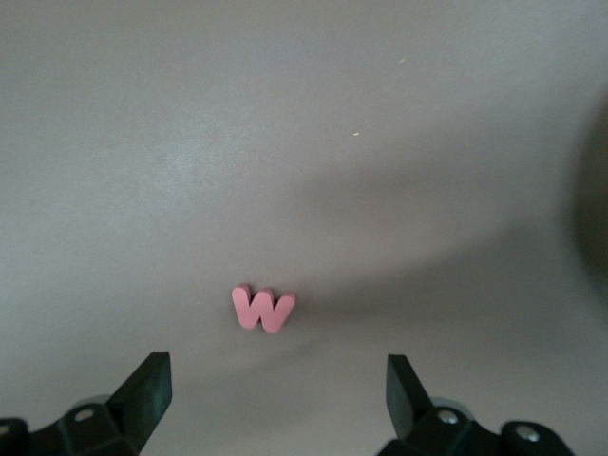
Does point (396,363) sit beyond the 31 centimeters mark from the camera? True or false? False
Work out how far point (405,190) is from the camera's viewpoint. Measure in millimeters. 202 millimeters
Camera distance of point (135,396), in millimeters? 118 millimeters
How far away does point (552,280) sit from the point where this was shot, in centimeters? 20.4 centimeters
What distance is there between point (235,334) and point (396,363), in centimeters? 11.7 centimeters
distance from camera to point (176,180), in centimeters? 21.0 centimeters
